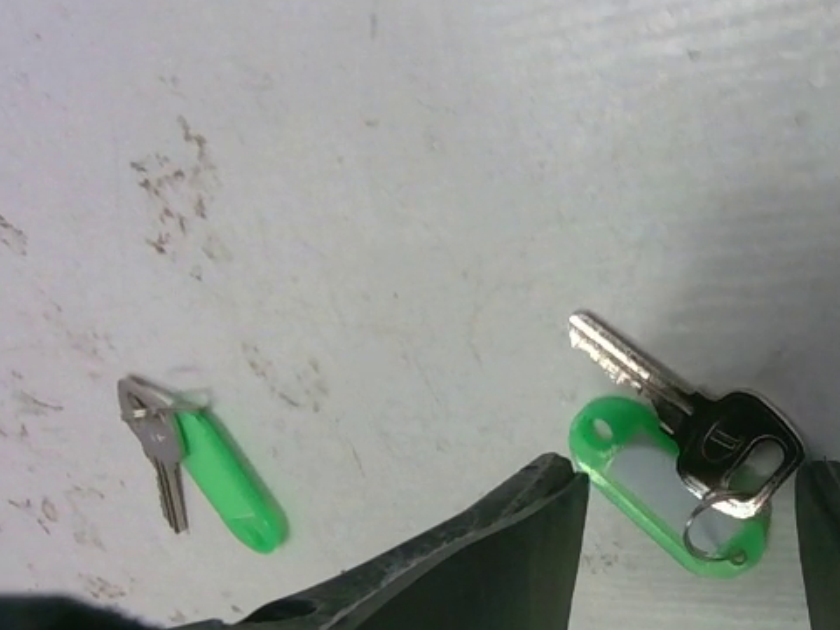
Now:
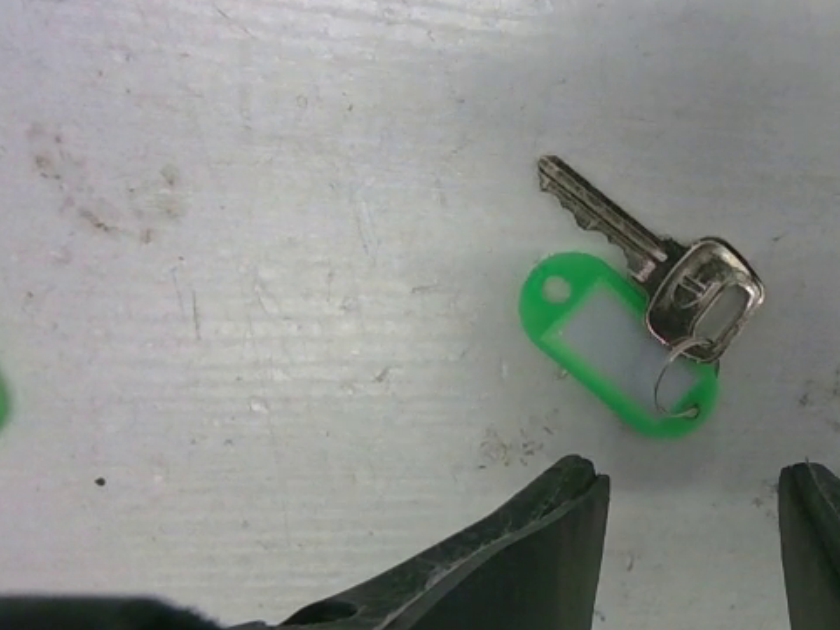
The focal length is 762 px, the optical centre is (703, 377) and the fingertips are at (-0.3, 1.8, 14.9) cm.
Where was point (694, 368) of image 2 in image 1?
[734, 518]
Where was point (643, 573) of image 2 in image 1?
out of view
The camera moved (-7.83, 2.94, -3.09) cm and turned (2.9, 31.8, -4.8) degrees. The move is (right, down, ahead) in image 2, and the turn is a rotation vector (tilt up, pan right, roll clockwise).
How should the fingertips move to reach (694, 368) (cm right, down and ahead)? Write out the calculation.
Match in image 1: (734, 518)
Lens distortion: small
Without the rotation = (734, 518) rotated by (-2.9, -31.8, 4.8) degrees = (253, 567)
Disparity in x = 253 - 694 = -441 px
Pixels from centre = 253 - 703 = -450 px
Depth = (focal length * move right - pixels from centre * move ahead) / disparity = (762 * (-7.83) - (-450) * (-3.09)) / (-441) = (-5966.46 - 1390.5) / (-441) = -7356.96 / (-441) = 16.7 cm
Right of the camera = (x - centre x) * depth / focal length = (694 - 703) * 16.7 / 762 = -0.2 cm
Down from the camera = (y - centre y) * depth / focal length = (368 - 377) * 16.7 / 762 = -0.2 cm
From the fingertips = (right, down, depth) - fingertips = (-0.2, -0.2, 16.7) - (-0.3, 1.8, 14.9) = (0.1, -2.0, 1.8) cm
If I closed now, would that point be between the fingertips? no
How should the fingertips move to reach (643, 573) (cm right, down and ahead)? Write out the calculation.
Match in image 1: out of view, so can't triangulate
Depth ≈ 18.5 cm
Right of the camera = (x - centre x) * depth / focal length = (643 - 703) * 18.5 / 762 = -1.5 cm
Down from the camera = (y - centre y) * depth / focal length = (573 - 377) * 18.5 / 762 = 4.8 cm
From the fingertips = (right, down, depth) - fingertips = (-1.5, 4.8, 18.5) - (-0.3, 1.8, 14.9) = (-1.2, 3.0, 3.6) cm
If I closed now, would that point be between the fingertips? no
